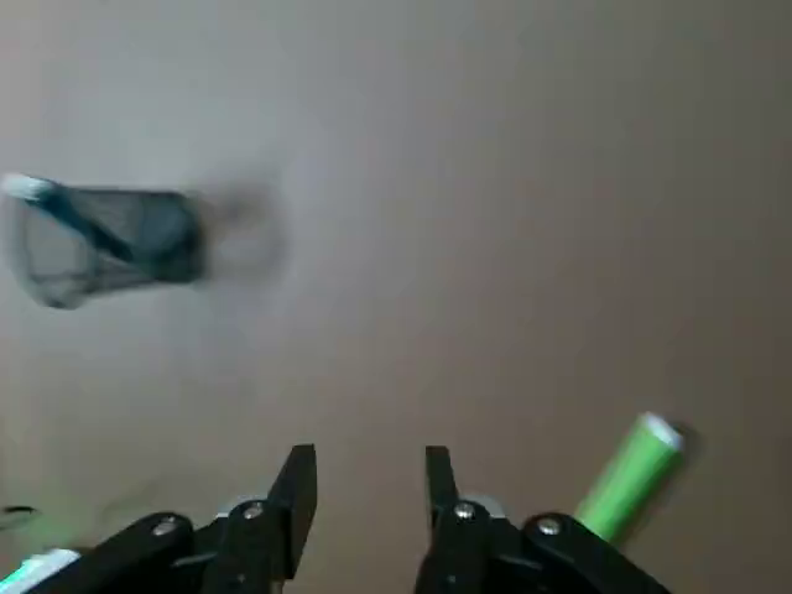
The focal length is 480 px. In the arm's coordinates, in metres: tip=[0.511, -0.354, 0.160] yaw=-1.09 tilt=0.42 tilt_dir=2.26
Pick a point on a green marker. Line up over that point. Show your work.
Green marker: at (630, 475)
Going straight down, the gripper lands at: (488, 339)
Gap right in the image ~ 0.087 m
Gap up in the image ~ -0.079 m
Image right, in the arm's axes = (cos(yaw), sin(yaw)) = (cos(-1.09), sin(-1.09)) = (0.462, -0.887)
Image up, in the arm's axes = (-sin(yaw), cos(yaw)) = (0.887, 0.462)
Move = gap right * image right + gap up * image up = 0.087 * (0.462, -0.887) + (-0.079) * (0.887, 0.462) = (-0.030, -0.114) m
Target = tip + move = (0.511, -0.354) + (-0.030, -0.114) = (0.481, -0.468) m
Length of the move = sqrt((-0.030)**2 + (-0.114)**2) = 0.118 m
Lined up before the move (within 0.02 m)? 0.118 >= 0.02, so no
